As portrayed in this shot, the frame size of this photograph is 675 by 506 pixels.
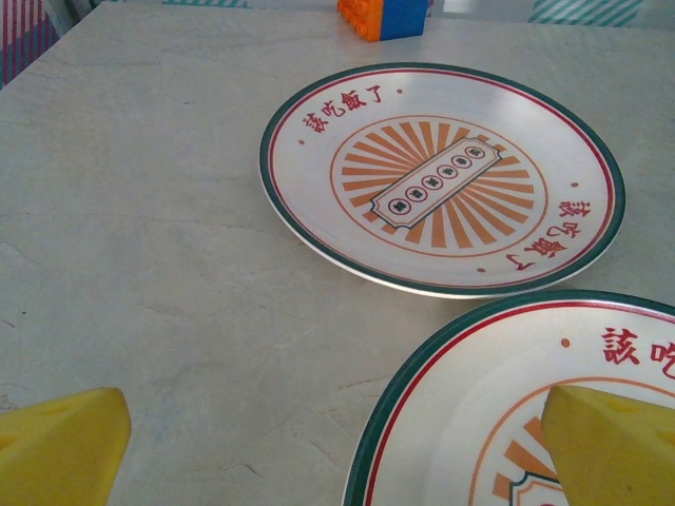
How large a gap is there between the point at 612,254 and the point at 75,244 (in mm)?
254

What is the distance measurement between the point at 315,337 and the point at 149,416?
0.066 metres

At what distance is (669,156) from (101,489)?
1.009 feet

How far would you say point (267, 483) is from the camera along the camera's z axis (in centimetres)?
13.2

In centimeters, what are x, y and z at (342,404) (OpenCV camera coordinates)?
(0.4, 5.4, 14.8)

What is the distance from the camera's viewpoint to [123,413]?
0.092m

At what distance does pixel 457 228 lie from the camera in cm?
19.7

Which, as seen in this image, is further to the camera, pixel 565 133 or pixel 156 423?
pixel 565 133

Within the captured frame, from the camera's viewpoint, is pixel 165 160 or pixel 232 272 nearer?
pixel 232 272

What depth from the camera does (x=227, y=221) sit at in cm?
20.5

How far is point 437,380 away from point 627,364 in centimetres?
7.3

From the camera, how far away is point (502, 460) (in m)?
0.134

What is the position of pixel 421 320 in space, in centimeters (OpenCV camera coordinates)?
(3.7, 2.7, 17.0)

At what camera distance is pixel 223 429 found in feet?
0.467

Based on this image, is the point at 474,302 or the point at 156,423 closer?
the point at 156,423

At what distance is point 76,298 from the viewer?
176mm

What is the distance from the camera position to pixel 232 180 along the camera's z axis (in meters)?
0.224
